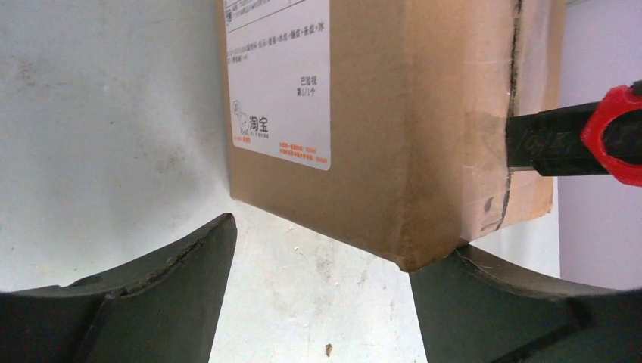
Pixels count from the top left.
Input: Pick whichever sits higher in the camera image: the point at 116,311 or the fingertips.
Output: The fingertips are higher in the camera image.
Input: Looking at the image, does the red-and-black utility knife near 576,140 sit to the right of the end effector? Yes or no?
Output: yes
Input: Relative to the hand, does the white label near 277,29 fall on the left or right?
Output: The answer is left.
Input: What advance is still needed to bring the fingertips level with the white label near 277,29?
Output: Approximately 3.1 centimetres.
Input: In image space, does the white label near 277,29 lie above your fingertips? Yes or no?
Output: Yes.
